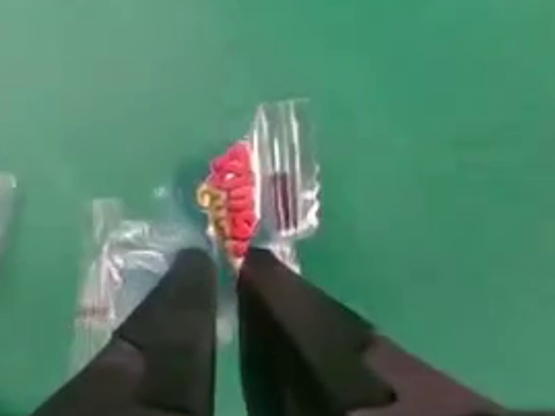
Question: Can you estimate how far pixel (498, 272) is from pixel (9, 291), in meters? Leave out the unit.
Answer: 0.113

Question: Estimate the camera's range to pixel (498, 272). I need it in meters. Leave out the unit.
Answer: 0.163

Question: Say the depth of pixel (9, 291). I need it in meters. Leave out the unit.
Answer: 0.153

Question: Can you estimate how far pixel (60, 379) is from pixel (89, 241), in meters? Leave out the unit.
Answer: 0.033

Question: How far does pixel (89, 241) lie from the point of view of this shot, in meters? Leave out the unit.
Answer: 0.154

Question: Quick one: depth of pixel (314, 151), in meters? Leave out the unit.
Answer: 0.158

